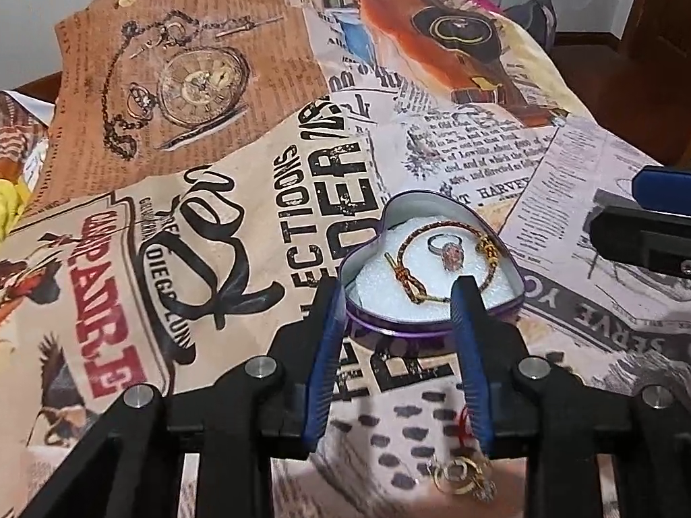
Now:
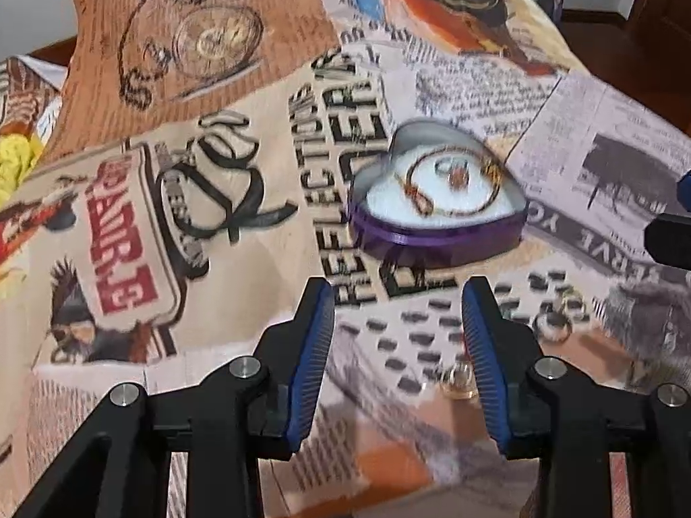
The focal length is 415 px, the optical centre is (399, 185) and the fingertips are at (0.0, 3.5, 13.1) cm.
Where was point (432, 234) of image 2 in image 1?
[424, 326]
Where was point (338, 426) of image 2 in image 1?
out of view
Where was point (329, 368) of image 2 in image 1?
[323, 466]
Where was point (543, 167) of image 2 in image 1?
[542, 232]
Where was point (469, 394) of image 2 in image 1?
[463, 488]
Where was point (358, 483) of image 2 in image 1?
out of view
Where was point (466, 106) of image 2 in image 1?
[460, 166]
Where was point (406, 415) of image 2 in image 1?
[400, 511]
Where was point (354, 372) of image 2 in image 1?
[347, 470]
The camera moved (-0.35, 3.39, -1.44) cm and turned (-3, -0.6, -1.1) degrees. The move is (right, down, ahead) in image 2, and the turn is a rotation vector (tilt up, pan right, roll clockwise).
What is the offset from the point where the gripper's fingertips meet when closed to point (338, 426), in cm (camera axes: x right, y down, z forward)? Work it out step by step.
Match in image 1: out of view, so can't triangulate
Depth ≈ 15.0 cm
Right of the camera ≈ -2.6 cm
Down from the camera ≈ 10.0 cm
Offset = (right, down, depth) − fingertips = (-2.6, 10.0, 15.0) − (0.0, 3.5, 13.1) = (-2.6, 6.5, 1.9) cm
Between the fingers? no
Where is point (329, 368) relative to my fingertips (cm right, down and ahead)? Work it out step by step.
Match in image 1: (323, 466)
Lens distortion: too large to triangulate
Depth ≈ 17.2 cm
Right of the camera ≈ -3.1 cm
Down from the camera ≈ 8.3 cm
Offset = (right, down, depth) − fingertips = (-3.1, 8.3, 17.2) − (0.0, 3.5, 13.1) = (-3.1, 4.8, 4.1) cm
Between the fingers? no
